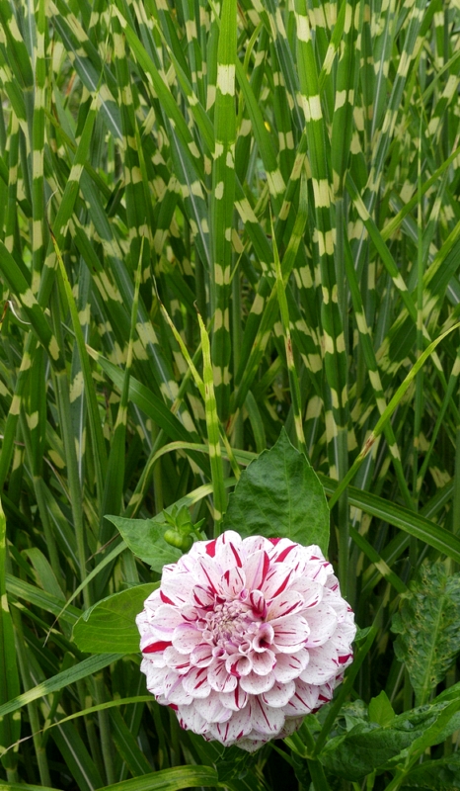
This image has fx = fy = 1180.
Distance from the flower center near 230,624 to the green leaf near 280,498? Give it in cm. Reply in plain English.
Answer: Close to 9.7 cm.
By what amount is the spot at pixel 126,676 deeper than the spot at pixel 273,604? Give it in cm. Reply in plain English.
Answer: Roughly 26.4 cm.
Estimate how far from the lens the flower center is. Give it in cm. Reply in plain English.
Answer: 53.7 cm, roughly.
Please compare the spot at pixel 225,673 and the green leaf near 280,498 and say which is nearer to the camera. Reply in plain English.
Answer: Looks like the spot at pixel 225,673.
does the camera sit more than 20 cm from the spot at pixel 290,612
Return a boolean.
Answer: True
